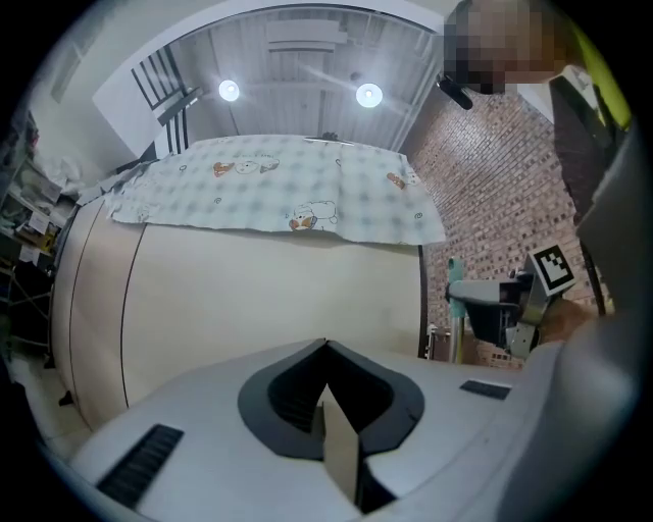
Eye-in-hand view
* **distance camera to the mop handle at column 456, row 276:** 20 centimeters
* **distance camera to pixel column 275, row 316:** 31 centimeters
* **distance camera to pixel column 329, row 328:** 31 centimeters
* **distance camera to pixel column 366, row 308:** 33 centimeters
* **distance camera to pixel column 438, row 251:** 213 centimeters
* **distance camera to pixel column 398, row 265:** 36 centimeters
